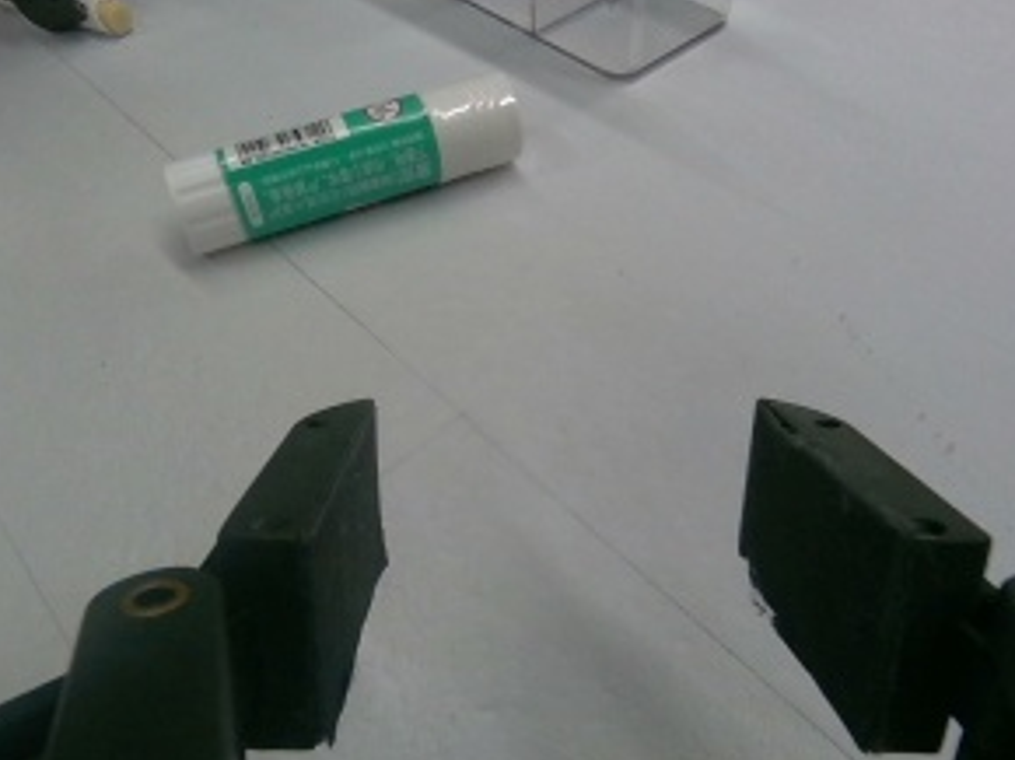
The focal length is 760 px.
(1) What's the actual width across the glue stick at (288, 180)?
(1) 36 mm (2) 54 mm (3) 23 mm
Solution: 3
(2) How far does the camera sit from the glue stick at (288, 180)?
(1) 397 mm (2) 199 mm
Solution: 2
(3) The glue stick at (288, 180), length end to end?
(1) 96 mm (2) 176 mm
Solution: 1
